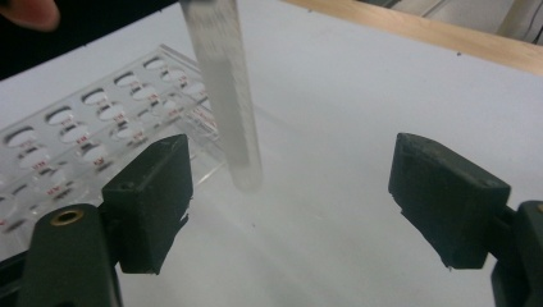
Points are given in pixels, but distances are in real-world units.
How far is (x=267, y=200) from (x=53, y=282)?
158 mm

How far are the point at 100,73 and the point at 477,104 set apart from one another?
15.83 inches

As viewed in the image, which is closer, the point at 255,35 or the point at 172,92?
the point at 172,92

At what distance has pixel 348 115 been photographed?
25.1 centimetres

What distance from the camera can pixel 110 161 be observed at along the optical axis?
0.151 meters

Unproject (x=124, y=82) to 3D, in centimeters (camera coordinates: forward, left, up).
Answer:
(19.7, 10.4, 5.1)

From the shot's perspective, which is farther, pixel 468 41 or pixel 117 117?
pixel 468 41

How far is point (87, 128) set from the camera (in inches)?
6.61

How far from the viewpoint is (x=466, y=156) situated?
21.1 cm

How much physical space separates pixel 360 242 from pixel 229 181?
10.4cm

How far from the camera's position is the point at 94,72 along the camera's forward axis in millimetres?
336

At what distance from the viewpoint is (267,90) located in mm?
284

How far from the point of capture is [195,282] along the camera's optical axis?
0.171m

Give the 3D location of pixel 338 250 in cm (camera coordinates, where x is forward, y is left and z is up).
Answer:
(17.6, -4.3, -6.1)

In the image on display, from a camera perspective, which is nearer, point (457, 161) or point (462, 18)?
point (457, 161)

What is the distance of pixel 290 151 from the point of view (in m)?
0.230

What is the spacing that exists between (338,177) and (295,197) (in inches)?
1.47
